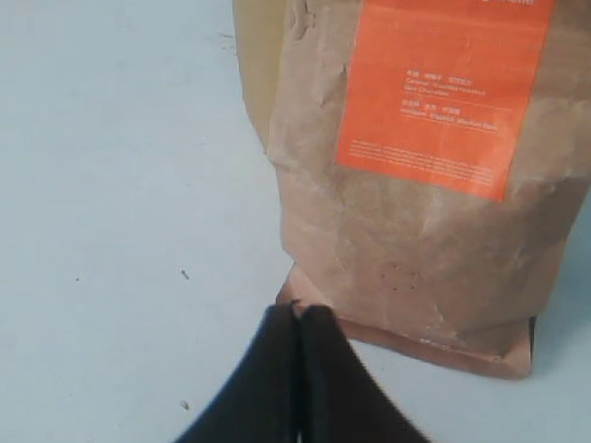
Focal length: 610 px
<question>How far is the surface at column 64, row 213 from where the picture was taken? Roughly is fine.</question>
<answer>Around 14 in.</answer>
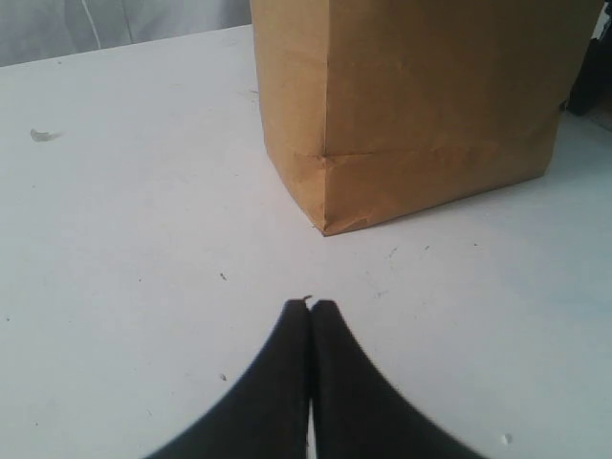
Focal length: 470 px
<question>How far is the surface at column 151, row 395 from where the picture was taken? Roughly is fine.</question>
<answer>Around 11 in.</answer>
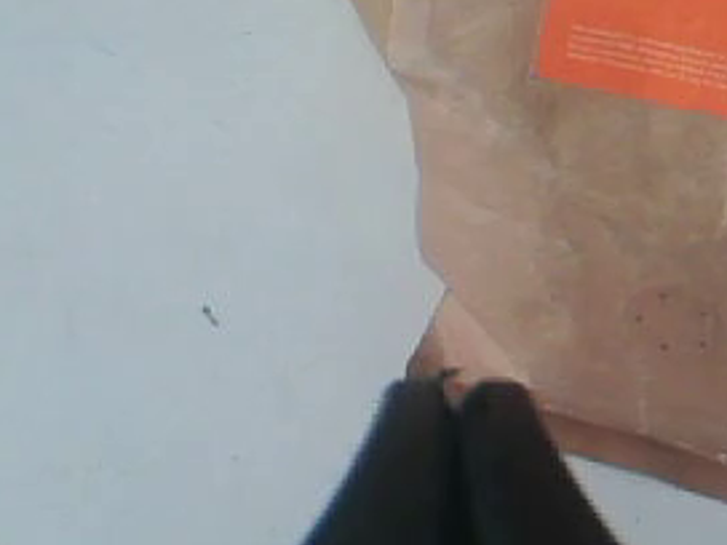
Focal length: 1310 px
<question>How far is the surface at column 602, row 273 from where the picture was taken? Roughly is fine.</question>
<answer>Around 11 in.</answer>
